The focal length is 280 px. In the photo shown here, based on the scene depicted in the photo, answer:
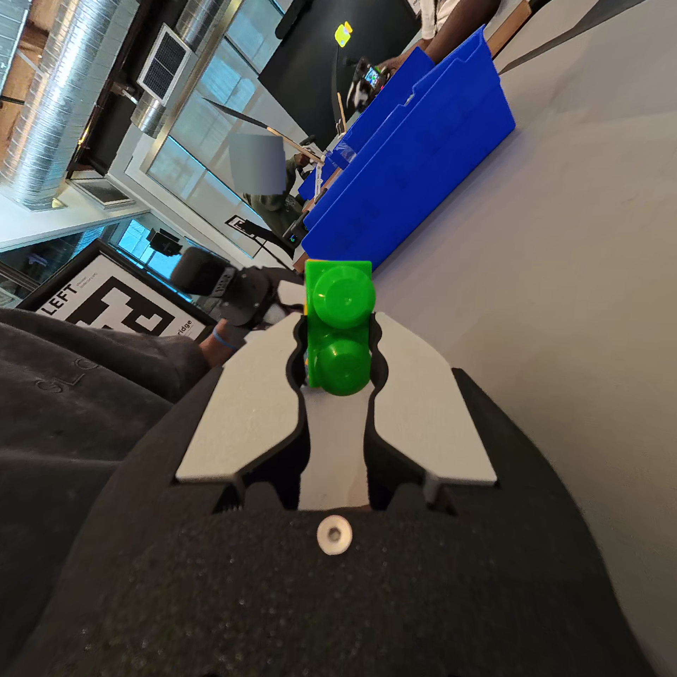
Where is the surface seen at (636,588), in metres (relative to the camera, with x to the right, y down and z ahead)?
(0.090, 0.075, 0.086)

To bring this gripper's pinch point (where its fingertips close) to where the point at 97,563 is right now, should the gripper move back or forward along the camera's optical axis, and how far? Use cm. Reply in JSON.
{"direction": "back", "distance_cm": 9.5}

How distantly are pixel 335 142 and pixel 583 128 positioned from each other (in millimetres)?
4092

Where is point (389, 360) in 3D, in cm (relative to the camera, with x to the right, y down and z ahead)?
(1.7, 0.8, 9.6)

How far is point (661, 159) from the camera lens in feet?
0.54

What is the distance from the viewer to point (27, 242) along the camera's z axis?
2.62 metres

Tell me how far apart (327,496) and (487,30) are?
1024mm

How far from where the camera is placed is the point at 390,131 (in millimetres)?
482

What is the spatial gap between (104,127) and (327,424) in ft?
18.04

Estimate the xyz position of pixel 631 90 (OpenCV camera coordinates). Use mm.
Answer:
(227, -192, 220)

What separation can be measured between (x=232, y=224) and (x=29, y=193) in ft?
6.51

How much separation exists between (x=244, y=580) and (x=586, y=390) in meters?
0.15

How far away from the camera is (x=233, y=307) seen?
0.34 meters

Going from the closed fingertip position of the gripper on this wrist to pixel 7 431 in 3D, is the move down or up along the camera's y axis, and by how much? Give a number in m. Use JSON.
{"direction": "down", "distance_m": 0.095}

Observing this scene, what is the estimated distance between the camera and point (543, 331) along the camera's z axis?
0.516 ft

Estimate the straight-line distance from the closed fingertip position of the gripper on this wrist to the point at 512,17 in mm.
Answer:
872

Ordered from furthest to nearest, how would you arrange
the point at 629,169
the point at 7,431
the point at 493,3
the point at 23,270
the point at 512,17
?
1. the point at 23,270
2. the point at 493,3
3. the point at 512,17
4. the point at 7,431
5. the point at 629,169

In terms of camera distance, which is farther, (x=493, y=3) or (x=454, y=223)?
(x=493, y=3)

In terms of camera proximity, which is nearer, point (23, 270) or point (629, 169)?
point (629, 169)

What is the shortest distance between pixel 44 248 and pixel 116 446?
4.92 m

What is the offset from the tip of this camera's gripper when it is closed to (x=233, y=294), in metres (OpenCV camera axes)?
(-0.126, -0.044, 0.200)

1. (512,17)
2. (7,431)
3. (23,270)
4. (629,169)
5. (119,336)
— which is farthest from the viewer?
(23,270)

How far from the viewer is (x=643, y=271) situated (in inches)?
5.39

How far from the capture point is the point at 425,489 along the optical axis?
6.3cm

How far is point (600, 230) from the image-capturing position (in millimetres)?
168

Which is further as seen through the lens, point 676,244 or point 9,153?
point 9,153

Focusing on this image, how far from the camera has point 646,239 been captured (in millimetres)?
145
